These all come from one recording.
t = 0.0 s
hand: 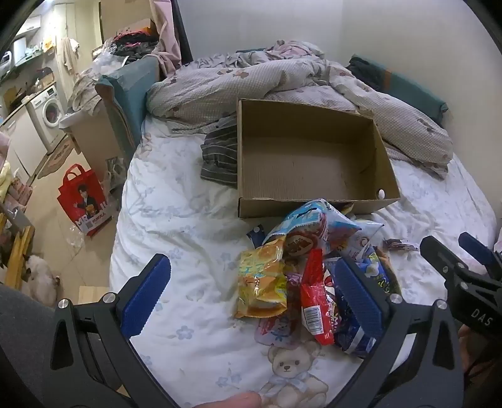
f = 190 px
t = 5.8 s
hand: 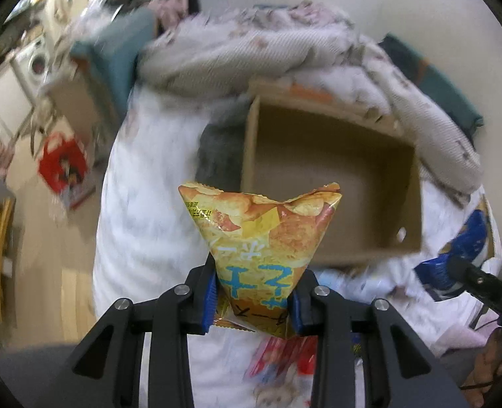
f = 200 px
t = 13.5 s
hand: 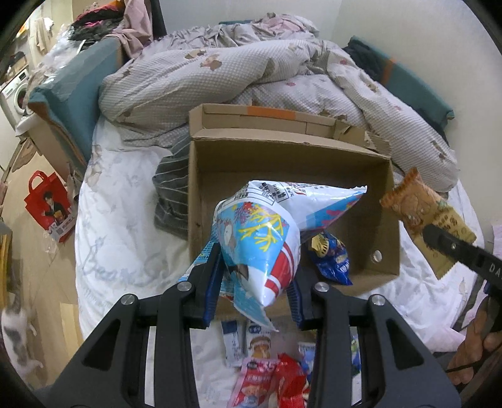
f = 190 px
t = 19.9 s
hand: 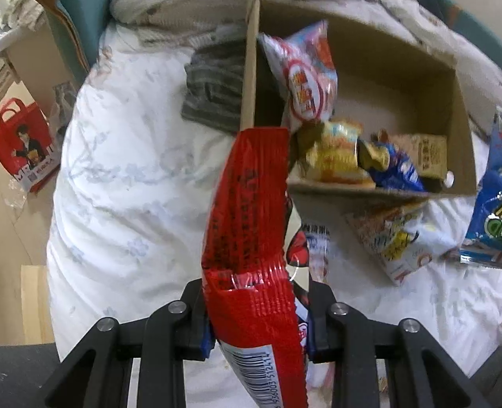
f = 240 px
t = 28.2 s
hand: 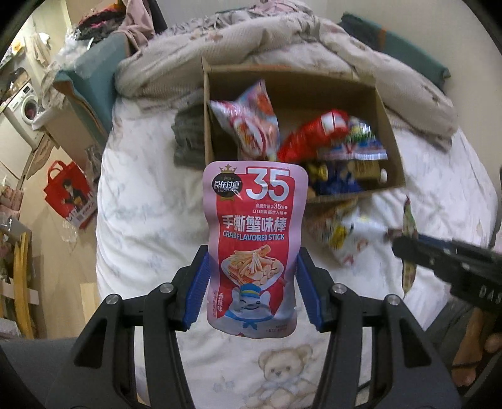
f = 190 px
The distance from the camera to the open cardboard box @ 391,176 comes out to 25 centimetres.
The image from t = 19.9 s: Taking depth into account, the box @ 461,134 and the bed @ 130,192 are 41 centimetres apart.
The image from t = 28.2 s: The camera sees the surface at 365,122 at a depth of 29 centimetres.
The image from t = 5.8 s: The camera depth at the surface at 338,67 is 47 centimetres.
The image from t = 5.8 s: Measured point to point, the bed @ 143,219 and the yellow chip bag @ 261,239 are 27 centimetres apart.
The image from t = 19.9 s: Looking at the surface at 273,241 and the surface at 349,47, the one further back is the surface at 349,47.
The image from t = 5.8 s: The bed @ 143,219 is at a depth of 30 centimetres.
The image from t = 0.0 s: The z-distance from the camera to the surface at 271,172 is 37 centimetres.
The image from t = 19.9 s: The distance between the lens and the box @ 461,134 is 22 centimetres.
